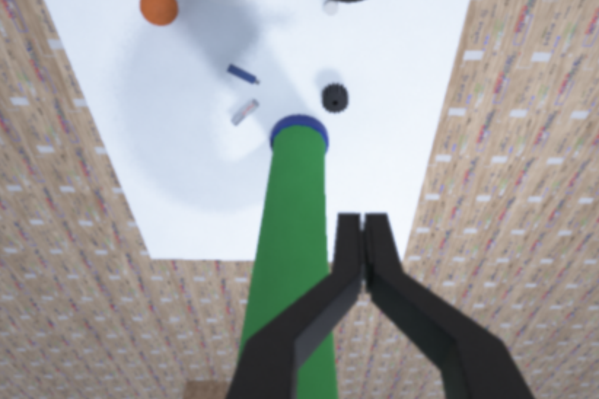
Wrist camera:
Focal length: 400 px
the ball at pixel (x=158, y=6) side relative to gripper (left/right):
left
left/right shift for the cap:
left: 4 mm
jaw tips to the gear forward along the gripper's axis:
375 mm
